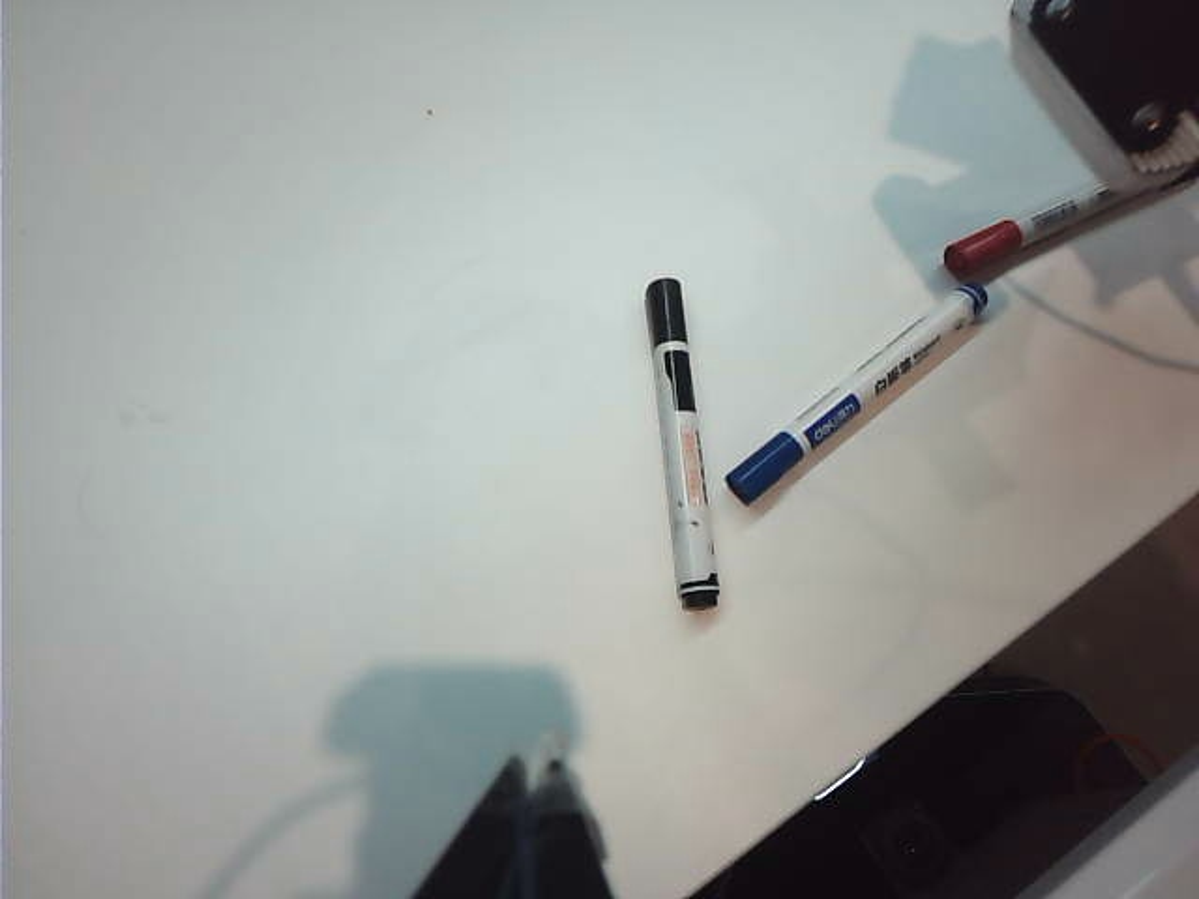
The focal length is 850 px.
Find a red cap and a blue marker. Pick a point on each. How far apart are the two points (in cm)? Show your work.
Red cap: pixel (997, 242), depth: about 38.4 cm
Blue marker: pixel (888, 366), depth: about 36.2 cm
Difference across the image: about 8.0 cm
Depth difference = 38.4 - 36.2 = 2.2 cm
Distance = sqrt(difference across the image^2 + depth difference^2) = sqrt(8.0^2 + 2.2^2) = 8.3 cm
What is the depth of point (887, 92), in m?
0.428
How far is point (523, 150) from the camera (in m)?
0.413
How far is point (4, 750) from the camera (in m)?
0.319
